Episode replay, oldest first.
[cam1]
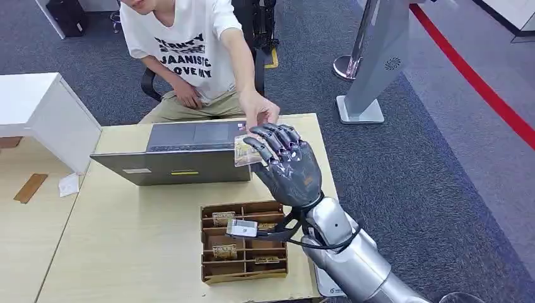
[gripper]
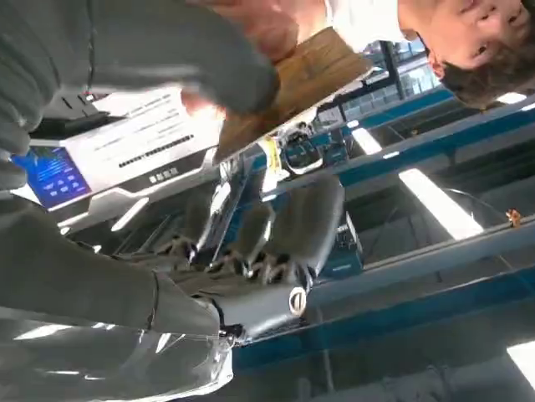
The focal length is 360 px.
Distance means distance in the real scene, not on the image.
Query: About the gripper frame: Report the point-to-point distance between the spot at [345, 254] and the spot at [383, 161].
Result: 2.25 m.
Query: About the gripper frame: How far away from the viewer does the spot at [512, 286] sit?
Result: 2.11 m.
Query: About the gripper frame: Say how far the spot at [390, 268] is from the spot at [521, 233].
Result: 0.85 m.
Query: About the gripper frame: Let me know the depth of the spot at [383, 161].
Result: 4.17 m.
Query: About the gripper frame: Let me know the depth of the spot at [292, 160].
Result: 2.20 m.
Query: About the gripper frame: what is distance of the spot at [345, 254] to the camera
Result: 2.25 m.
